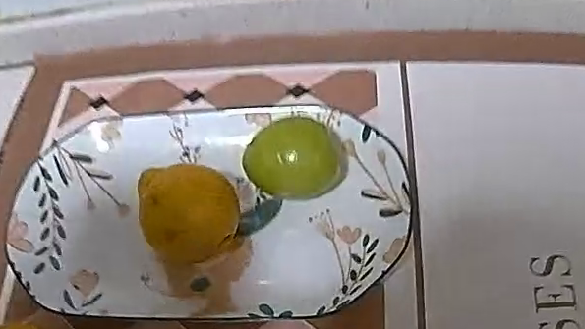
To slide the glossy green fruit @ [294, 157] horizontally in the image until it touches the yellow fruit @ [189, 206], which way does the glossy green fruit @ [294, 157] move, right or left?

left

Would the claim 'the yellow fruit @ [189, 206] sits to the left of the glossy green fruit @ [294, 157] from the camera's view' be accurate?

yes

